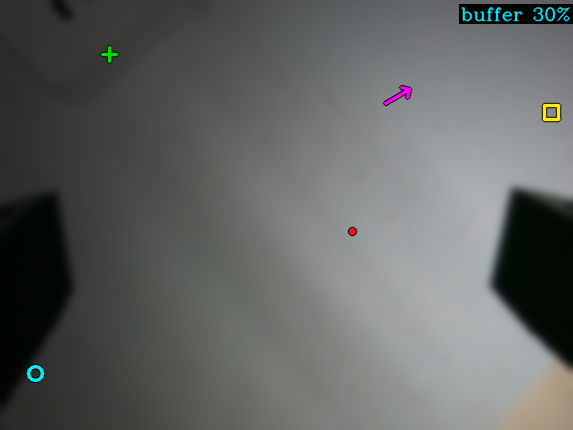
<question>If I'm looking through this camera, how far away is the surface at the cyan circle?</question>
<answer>Roughly 20.7 cm</answer>
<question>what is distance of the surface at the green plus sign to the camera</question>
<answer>Roughly 20.7 cm</answer>
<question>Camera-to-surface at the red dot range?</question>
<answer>Roughly 23.8 cm</answer>
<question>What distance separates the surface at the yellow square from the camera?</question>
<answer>Roughly 26.2 cm</answer>
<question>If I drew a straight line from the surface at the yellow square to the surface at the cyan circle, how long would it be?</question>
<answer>Roughly 30.5 cm</answer>
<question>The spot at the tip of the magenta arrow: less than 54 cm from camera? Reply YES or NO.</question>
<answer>YES</answer>
